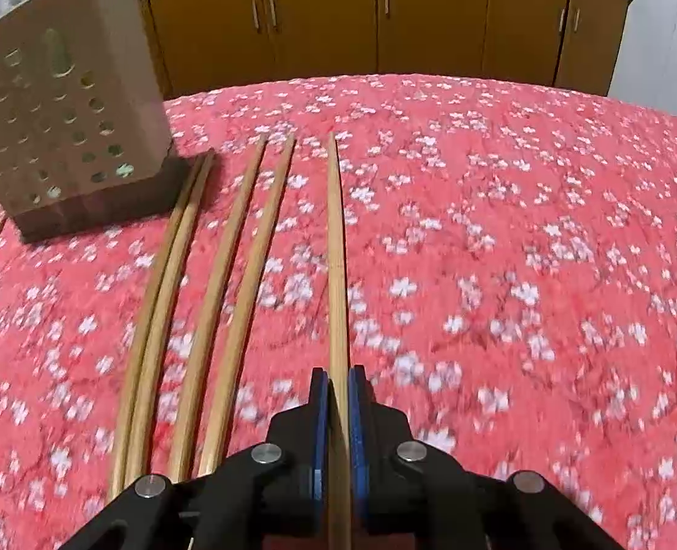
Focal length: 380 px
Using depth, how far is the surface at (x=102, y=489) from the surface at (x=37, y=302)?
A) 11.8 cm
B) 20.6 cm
A) 11.8 cm

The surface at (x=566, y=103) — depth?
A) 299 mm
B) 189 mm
A) 299 mm

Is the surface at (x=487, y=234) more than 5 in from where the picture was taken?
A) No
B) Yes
B) Yes

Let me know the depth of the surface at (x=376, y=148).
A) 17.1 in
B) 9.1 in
B) 9.1 in

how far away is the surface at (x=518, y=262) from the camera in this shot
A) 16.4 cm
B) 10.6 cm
A) 16.4 cm

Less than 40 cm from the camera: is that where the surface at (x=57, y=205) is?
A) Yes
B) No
A) Yes

